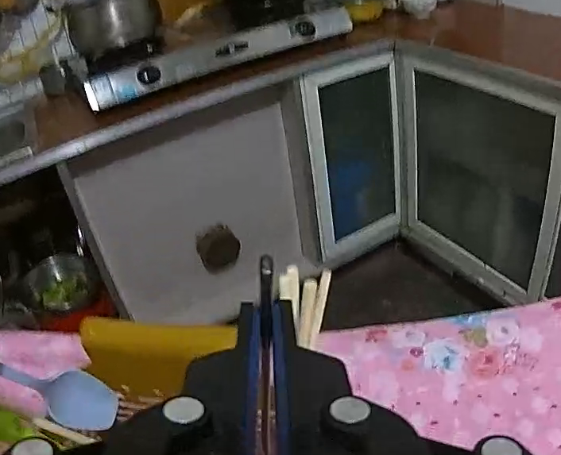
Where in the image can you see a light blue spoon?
(79, 401)

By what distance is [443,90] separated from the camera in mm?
1176

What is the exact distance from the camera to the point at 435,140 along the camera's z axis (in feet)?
4.303

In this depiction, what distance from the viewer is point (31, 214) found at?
1.048 m

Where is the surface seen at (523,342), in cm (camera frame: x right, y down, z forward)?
(22.1, 10.8, 39.9)

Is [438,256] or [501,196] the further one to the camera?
[438,256]

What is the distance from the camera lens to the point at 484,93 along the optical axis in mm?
1048

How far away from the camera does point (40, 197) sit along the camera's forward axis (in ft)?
3.459

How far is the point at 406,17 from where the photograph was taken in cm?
142.4

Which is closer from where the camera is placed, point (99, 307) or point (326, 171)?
point (99, 307)

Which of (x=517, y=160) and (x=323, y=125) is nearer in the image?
(x=517, y=160)

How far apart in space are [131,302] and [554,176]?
1.086 meters

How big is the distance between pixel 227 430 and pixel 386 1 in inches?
63.08

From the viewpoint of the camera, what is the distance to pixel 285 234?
144.8 cm

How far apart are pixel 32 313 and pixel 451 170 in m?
1.239

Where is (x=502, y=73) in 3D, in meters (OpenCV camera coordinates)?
(0.493, -0.329, 0.960)

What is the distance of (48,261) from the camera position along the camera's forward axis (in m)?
1.257

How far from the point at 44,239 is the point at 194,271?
1.613ft
